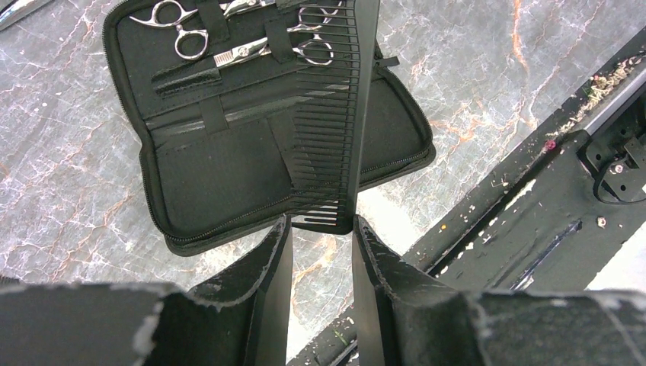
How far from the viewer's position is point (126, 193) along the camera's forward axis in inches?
10.51

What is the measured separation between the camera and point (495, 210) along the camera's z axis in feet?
1.03

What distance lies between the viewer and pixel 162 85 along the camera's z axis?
264 mm

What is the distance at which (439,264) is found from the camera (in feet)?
0.99

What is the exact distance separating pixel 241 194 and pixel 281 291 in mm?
168

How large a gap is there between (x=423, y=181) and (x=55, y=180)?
1.010 ft

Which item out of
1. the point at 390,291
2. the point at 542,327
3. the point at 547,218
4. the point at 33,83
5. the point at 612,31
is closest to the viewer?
the point at 542,327

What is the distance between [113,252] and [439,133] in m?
0.30

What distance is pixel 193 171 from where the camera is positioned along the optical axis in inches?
10.08

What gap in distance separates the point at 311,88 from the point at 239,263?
21.7 cm

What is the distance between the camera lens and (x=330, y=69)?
28.8cm

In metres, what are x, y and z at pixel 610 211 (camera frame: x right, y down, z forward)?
(0.279, 0.027, 0.323)

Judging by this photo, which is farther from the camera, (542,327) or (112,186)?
(112,186)

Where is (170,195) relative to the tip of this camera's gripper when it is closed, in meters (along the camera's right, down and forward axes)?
(-0.116, -0.010, 0.097)

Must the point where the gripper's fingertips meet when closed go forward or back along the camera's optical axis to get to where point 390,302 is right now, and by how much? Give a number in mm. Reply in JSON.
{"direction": "back", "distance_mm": 92}

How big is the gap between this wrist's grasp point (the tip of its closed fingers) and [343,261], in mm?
149

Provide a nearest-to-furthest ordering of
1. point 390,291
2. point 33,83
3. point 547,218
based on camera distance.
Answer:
point 390,291
point 33,83
point 547,218

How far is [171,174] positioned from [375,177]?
15.7 cm

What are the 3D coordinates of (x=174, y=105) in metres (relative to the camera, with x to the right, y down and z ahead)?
(-0.126, -0.065, 0.268)

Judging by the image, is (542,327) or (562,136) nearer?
(542,327)

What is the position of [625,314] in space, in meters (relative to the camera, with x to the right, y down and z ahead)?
(0.029, 0.013, 0.032)

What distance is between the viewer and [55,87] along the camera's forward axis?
0.26m

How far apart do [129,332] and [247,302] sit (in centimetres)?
2.8

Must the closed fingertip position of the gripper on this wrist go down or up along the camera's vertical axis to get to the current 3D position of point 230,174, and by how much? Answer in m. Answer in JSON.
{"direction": "up", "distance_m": 0.026}

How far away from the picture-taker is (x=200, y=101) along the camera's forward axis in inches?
10.65

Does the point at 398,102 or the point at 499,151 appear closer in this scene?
the point at 398,102

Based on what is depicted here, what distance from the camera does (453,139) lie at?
31.1 centimetres
